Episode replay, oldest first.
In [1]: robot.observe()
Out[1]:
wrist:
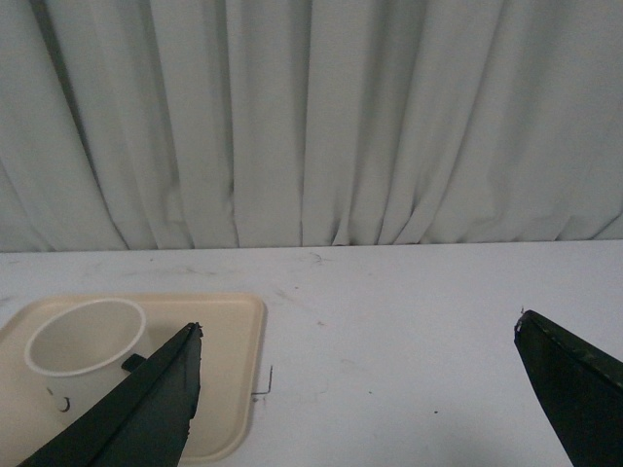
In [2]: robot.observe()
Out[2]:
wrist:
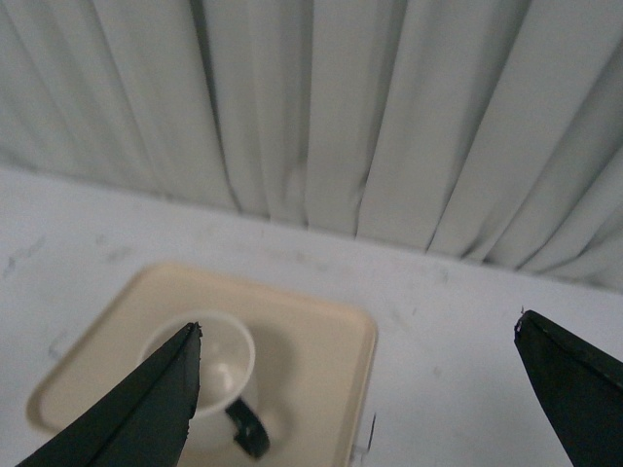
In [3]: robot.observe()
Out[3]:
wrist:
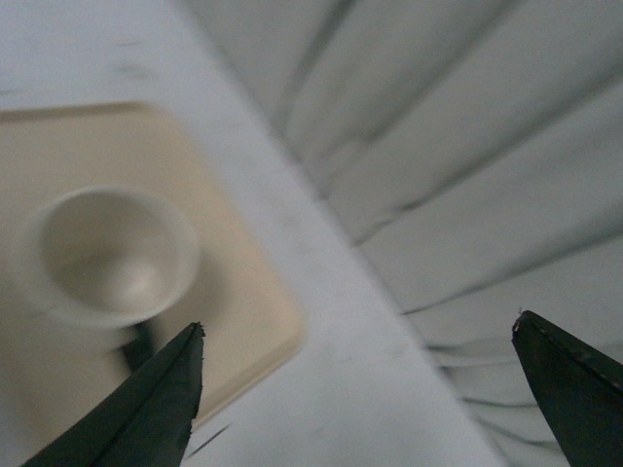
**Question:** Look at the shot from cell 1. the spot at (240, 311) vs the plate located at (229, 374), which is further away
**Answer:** spot at (240, 311)

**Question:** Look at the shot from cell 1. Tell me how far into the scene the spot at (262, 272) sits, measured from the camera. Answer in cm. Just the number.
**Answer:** 57.3

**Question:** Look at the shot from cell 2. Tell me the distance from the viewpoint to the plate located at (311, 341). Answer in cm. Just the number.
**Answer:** 44.1

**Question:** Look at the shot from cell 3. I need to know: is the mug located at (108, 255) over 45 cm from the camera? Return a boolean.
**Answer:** False

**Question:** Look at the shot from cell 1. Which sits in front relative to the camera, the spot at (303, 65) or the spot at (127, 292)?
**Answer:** spot at (303, 65)

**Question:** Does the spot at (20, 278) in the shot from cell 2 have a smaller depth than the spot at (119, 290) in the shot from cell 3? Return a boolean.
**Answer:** False

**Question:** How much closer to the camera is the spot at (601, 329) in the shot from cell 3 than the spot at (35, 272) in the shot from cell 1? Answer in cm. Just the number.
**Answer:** 28.6

